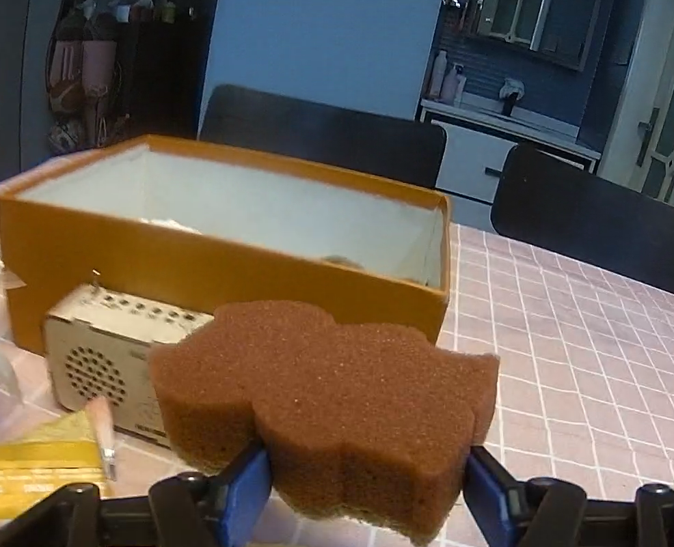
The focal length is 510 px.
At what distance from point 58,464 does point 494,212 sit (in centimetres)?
76.8

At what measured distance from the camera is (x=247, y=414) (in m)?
0.13

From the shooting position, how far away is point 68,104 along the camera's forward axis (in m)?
2.51

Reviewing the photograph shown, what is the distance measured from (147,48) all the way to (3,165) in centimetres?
112.2

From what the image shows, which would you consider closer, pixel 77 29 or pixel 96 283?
pixel 96 283

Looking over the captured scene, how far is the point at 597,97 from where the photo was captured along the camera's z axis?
206.8 centimetres

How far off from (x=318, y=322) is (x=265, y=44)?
2039 mm

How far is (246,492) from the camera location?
0.10 metres

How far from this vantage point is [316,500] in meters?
0.12

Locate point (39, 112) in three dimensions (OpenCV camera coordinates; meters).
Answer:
(-1.675, -0.954, 2.455)

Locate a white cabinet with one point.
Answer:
(504,137)

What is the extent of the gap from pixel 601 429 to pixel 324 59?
1861 mm

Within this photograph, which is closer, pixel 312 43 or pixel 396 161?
pixel 396 161

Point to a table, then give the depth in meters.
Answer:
(616, 352), 0.475 meters

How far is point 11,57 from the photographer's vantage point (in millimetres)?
2106

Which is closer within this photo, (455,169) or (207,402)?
(207,402)

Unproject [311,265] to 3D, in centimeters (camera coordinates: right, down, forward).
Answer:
(-1.3, -0.4, 25.3)

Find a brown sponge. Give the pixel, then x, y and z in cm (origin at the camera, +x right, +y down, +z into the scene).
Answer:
(322, 407), at (-0.4, 3.4, 12.9)

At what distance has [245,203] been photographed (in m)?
0.46

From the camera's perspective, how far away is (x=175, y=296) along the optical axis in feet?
0.90
